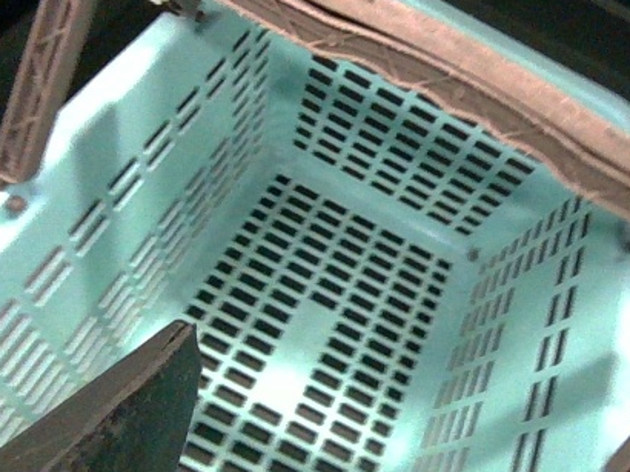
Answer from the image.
Work out how the tool tip must move in its own frame to touch the handle. 2.9 cm left; 3.4 cm up; 10.1 cm forward
How far is the basket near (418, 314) from my fingertips? Around 39.1 cm
